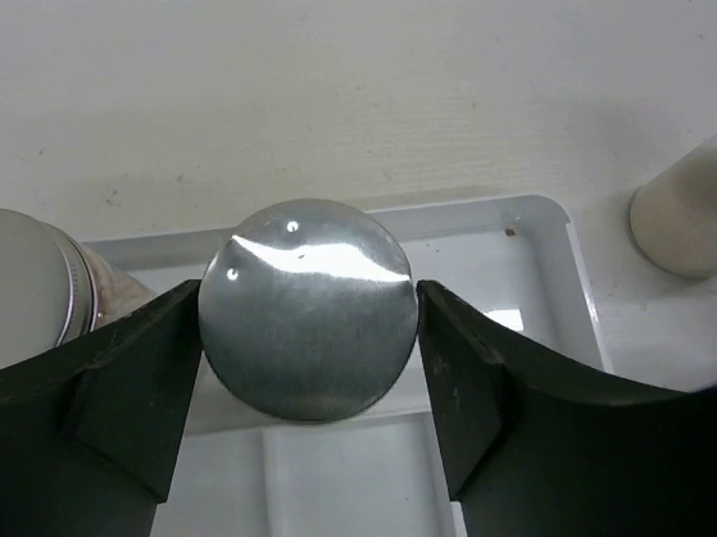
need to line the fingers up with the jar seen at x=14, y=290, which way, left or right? left
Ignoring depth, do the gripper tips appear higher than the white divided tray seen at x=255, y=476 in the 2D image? yes
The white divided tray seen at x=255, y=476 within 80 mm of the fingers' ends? no
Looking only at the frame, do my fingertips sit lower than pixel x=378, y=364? no
